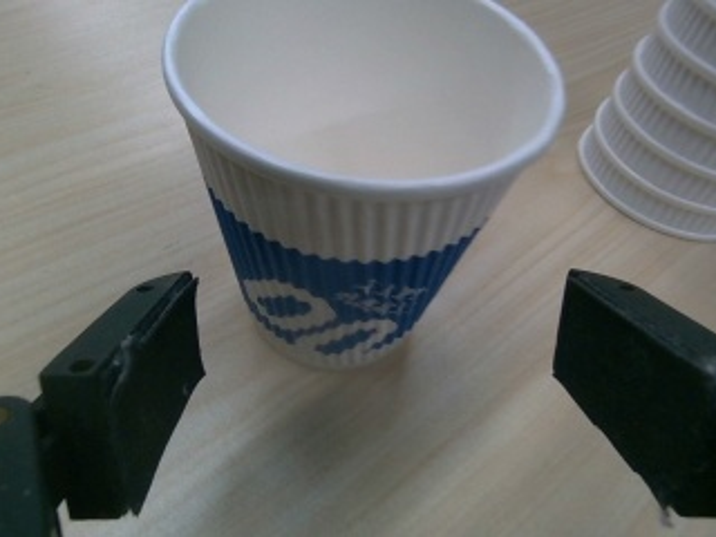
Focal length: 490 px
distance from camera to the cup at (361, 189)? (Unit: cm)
7.8 cm
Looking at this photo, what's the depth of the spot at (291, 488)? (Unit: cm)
13.3 cm
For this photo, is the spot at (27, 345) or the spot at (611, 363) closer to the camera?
the spot at (611, 363)
